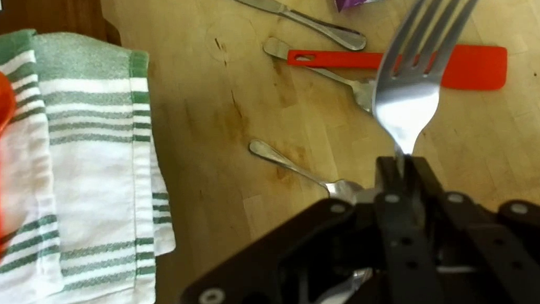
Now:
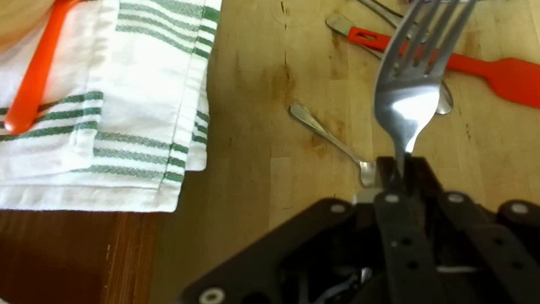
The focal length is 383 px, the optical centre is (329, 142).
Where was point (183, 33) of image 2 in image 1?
[118, 124]
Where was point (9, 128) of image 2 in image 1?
out of view
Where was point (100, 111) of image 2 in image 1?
[57, 233]
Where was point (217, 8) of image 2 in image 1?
[144, 89]
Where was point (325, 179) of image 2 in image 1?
[299, 208]
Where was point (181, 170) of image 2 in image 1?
[151, 261]
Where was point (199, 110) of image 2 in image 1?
[155, 192]
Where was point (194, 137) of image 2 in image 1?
[157, 221]
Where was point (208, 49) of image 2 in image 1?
[148, 132]
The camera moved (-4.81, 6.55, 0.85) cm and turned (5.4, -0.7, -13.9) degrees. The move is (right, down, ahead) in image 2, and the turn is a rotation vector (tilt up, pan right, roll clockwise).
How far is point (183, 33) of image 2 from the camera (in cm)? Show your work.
Match in image 1: (118, 124)
Lens distortion: small
Without the rotation = (118, 124) rotated by (-5.4, 0.7, 13.9) degrees = (131, 111)
Disparity in y = 111 − 33 = 78 px
Pixels from centre = 111 − 142 = -31 px
Depth = (focal length × move down − pixels from centre × move ahead) ÷ disparity = (383 × 6.55 − (-31) × 0.85) ÷ 78 = (2508.65 − (-26.35)) ÷ 78 = 2535 ÷ 78 = 32.5 cm
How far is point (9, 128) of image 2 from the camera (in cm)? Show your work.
Match in image 1: out of view, so can't triangulate
Depth ≈ 27.5 cm
